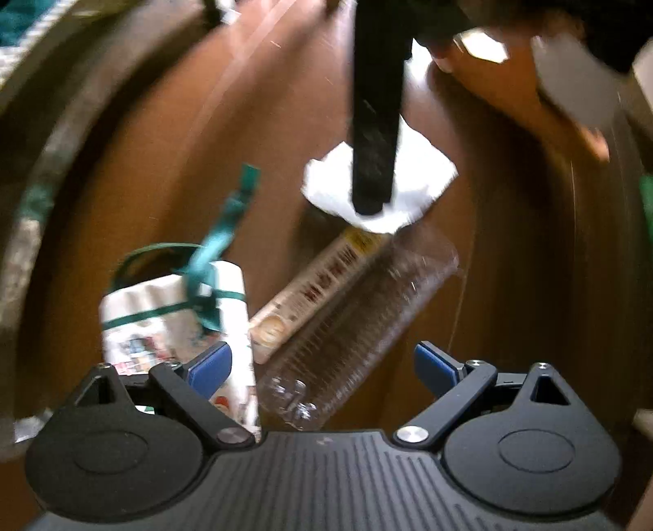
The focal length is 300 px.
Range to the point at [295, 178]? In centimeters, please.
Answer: 27.4 centimeters
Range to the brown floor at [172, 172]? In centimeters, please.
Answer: 26.9 centimeters
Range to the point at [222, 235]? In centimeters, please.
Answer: 25.7 centimeters
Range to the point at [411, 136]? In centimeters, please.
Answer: 27.8 centimeters
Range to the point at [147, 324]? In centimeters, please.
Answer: 22.4 centimeters
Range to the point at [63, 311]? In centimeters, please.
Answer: 24.1 centimeters
